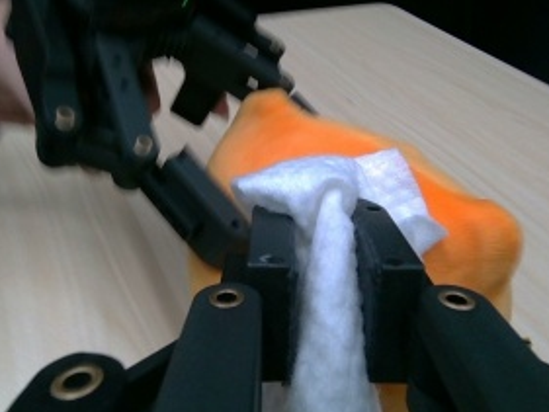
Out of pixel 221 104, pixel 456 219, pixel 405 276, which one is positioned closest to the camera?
pixel 405 276

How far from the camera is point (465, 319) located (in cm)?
6.4

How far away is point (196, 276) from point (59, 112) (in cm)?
6.5

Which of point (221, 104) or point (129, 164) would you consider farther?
point (221, 104)

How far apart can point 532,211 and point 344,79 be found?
0.746ft

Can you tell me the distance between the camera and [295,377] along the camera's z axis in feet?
0.253

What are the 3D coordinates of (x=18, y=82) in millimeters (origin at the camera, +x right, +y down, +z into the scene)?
(-107, -52, 176)

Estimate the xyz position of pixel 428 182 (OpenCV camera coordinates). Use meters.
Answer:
(0.045, -0.007, 0.123)

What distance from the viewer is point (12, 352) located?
0.689 ft

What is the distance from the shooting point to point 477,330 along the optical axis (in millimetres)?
61

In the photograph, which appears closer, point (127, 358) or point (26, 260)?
point (127, 358)

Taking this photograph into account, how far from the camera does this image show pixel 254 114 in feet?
0.485

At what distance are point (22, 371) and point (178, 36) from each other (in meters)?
0.173

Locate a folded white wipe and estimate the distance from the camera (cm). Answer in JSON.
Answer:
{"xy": [329, 248], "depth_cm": 8.8}

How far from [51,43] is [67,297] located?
15.3 centimetres

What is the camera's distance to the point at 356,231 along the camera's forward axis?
90 mm

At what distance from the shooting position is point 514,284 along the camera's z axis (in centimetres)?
27.3

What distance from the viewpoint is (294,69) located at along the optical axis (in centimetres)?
46.2
